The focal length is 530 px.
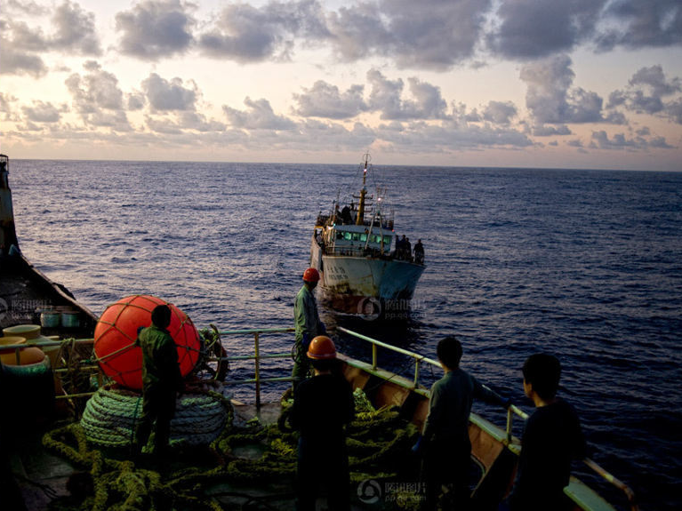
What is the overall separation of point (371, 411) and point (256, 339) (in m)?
2.00

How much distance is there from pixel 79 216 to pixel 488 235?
192 feet

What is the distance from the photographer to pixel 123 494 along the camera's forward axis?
516cm

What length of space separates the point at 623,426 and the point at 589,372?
4354 mm

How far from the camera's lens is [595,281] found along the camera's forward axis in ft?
126

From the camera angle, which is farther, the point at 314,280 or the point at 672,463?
the point at 672,463

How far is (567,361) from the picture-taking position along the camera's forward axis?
22388 millimetres

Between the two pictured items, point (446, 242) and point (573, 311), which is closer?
point (573, 311)

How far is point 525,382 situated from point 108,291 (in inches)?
1313

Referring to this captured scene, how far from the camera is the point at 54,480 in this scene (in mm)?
5798

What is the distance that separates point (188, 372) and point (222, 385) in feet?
1.91

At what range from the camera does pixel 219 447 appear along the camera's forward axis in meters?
6.44

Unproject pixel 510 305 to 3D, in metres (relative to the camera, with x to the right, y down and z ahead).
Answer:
(10.13, 2.97, 31.55)

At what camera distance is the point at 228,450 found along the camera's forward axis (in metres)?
6.46

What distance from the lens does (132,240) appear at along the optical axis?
2235 inches

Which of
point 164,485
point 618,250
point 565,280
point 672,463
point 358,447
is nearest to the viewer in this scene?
point 164,485

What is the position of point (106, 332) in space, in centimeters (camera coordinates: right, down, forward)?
(-311, 102, 694)

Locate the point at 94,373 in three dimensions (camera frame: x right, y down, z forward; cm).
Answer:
(-404, 194, 859)

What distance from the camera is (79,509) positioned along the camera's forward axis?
511 cm

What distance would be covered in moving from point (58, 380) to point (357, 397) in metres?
4.45

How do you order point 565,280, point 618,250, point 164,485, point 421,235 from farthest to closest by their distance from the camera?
1. point 421,235
2. point 618,250
3. point 565,280
4. point 164,485

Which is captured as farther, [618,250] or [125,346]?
[618,250]

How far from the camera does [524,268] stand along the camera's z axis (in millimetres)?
43417
